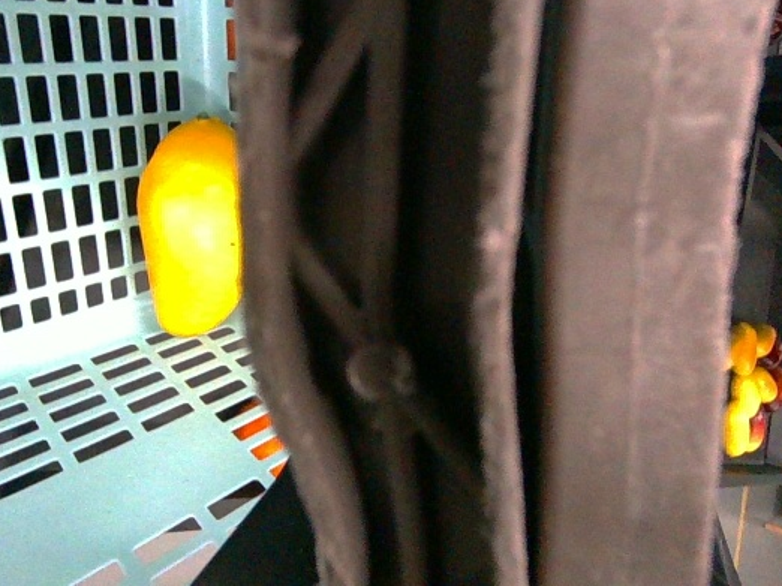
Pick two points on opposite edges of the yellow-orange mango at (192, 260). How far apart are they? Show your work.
Real span ≈ 11.1 cm
Opposite edges: (184, 123), (197, 336)
Span in pixels = sqrt((197 - 184)^2 + (336 - 123)^2) = 213 px
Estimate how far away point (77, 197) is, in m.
0.29
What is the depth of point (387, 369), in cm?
7.6
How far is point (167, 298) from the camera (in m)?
0.30
